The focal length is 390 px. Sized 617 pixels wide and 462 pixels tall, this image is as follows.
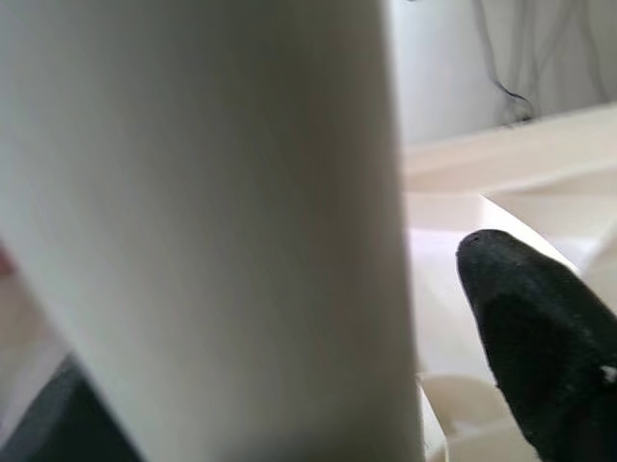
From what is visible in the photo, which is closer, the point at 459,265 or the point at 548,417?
the point at 548,417

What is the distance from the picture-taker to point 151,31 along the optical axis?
0.042m

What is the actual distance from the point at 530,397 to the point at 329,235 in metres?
0.048

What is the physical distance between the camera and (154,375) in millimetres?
56

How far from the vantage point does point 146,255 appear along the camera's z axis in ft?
0.161

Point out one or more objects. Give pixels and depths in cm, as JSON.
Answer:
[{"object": "table leg", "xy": [212, 221], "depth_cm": 4.7}]

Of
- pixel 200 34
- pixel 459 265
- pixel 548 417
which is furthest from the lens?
pixel 459 265

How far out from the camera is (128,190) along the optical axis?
0.153 ft

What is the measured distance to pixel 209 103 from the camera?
44mm

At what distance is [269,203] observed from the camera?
0.157 feet

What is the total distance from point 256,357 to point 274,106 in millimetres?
33

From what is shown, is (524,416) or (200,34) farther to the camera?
(524,416)

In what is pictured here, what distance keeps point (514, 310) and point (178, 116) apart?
63 millimetres

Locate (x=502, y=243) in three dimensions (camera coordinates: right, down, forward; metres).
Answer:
(0.043, 0.005, 0.088)

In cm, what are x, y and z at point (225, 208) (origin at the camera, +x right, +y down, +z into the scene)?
(-1.0, -0.2, 4.7)

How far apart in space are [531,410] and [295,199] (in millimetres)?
57

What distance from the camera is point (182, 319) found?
5.1 cm

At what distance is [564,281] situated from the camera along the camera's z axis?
65mm
